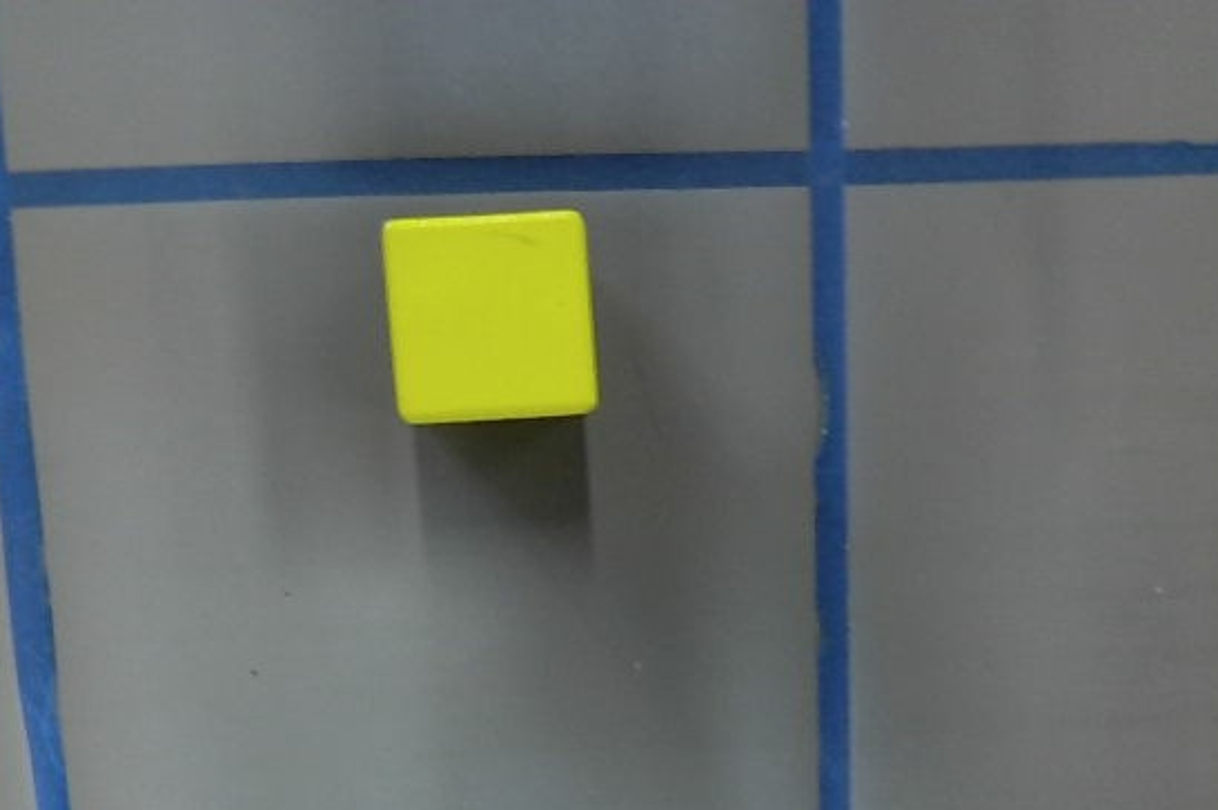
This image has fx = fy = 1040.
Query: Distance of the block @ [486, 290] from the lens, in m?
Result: ~0.254 meters
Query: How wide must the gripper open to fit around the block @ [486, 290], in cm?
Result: ~4.9 centimeters
